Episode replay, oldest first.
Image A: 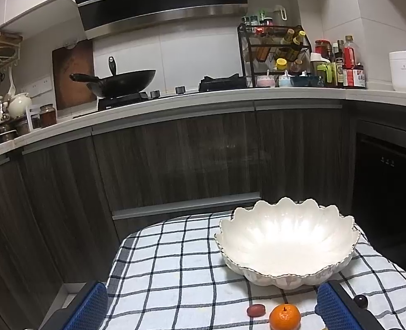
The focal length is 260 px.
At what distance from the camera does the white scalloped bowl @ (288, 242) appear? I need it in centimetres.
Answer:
52.0cm.
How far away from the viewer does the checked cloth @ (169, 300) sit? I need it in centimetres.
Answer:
39.2cm.
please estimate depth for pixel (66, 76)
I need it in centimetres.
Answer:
130.0cm.
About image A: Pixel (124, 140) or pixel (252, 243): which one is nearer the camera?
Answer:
Pixel (252, 243).
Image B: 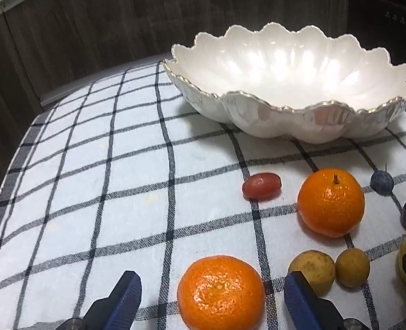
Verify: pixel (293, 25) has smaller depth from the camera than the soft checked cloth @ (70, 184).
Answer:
No.
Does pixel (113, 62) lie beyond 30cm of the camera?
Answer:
Yes.
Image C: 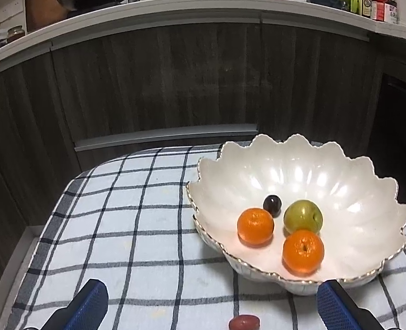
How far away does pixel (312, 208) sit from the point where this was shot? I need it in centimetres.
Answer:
27.5cm.
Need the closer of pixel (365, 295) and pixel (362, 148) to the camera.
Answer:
Pixel (365, 295).
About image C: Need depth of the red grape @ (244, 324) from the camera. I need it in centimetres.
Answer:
19.6cm.
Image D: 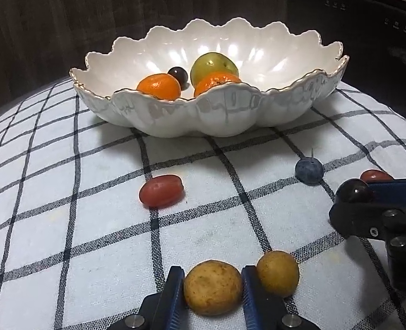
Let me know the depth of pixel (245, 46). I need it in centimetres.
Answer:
34.1cm.
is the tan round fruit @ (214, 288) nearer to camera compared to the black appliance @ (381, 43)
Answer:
Yes.
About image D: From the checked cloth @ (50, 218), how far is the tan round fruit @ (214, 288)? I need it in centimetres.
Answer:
13.8cm.
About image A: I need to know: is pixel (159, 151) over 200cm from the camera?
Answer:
No.
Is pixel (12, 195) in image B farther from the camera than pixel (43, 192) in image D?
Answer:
Yes.
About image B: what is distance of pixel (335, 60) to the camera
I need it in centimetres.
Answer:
32.0cm.
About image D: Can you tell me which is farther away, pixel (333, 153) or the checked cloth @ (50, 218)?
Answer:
Pixel (333, 153).
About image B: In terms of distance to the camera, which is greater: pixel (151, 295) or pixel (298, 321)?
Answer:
Pixel (151, 295).
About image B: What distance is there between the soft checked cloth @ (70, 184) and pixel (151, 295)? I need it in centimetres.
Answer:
14.8cm.
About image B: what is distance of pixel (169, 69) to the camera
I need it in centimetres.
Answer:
24.6cm.
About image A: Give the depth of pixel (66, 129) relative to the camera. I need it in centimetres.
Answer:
83.5cm.
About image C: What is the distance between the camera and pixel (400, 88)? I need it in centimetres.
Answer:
55.3cm.
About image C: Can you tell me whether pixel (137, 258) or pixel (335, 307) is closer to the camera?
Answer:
Pixel (335, 307).
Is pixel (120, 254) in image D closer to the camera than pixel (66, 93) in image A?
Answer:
Yes.
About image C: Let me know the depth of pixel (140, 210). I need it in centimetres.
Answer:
36.4cm.
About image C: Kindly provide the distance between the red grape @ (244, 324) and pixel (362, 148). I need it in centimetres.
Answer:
81.6cm.
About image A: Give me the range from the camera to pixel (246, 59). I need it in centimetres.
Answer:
127.2cm.
